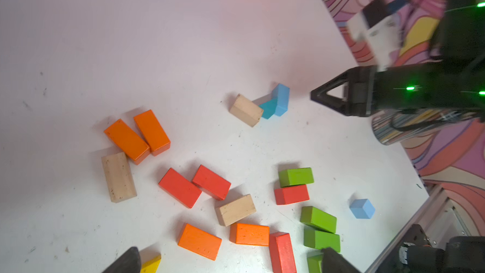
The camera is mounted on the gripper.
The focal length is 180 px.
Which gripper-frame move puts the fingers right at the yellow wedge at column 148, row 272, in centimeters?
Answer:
left: 10.2 / down: 14.3 / forward: 8.1
